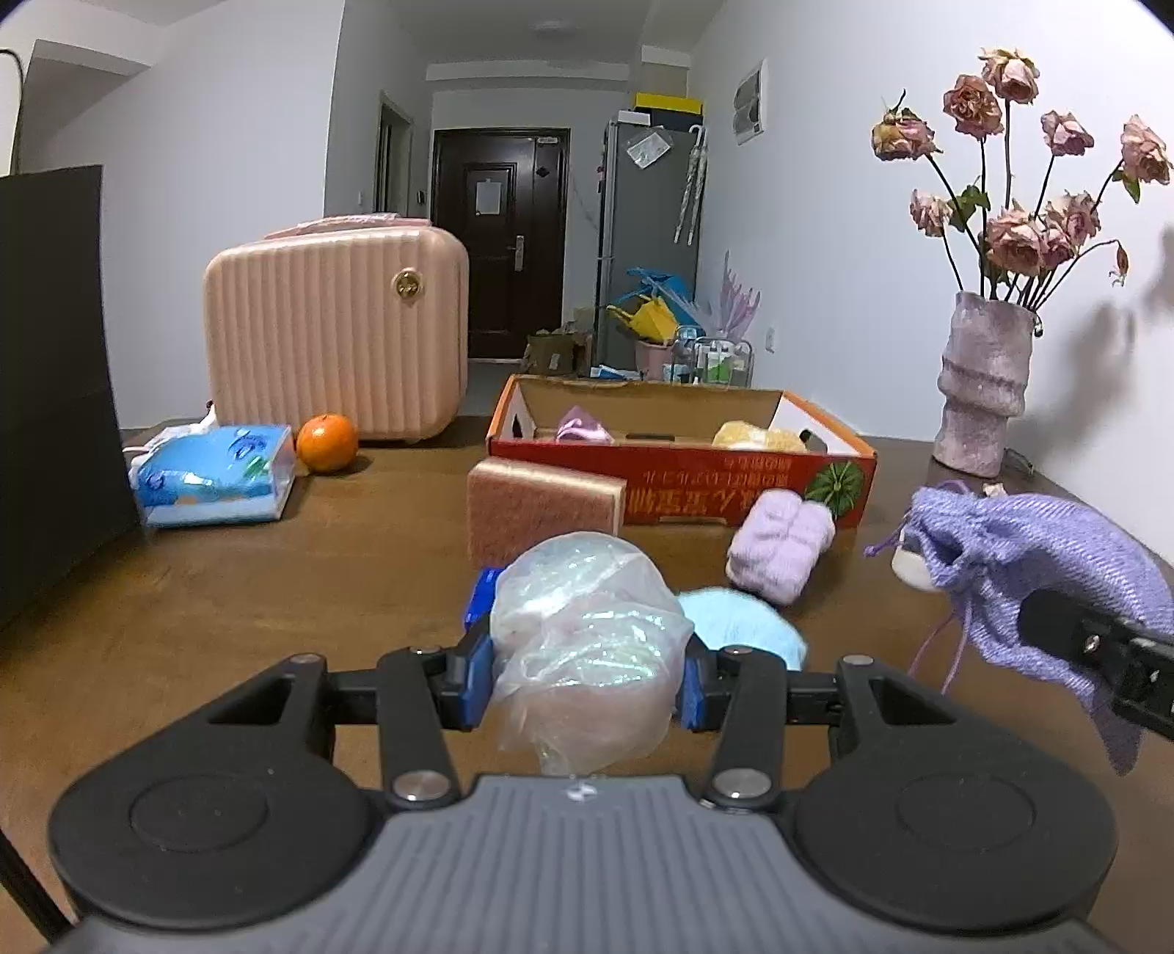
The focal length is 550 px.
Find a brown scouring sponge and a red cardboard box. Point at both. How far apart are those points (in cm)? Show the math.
Brown scouring sponge: at (519, 505), depth ≈ 34.1 cm
Red cardboard box: at (715, 478), depth ≈ 42.2 cm
Gap in the image plane ≈ 14.4 cm
Depth gap = 42.2 − 34.1 = 8.1 cm
Straight-line distance = √(gap in the image plane² + depth gap²) = √(14.4² + 8.1²) = 16.5 cm
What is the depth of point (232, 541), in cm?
37.3
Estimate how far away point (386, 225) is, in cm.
54.3
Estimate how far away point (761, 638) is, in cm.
26.1
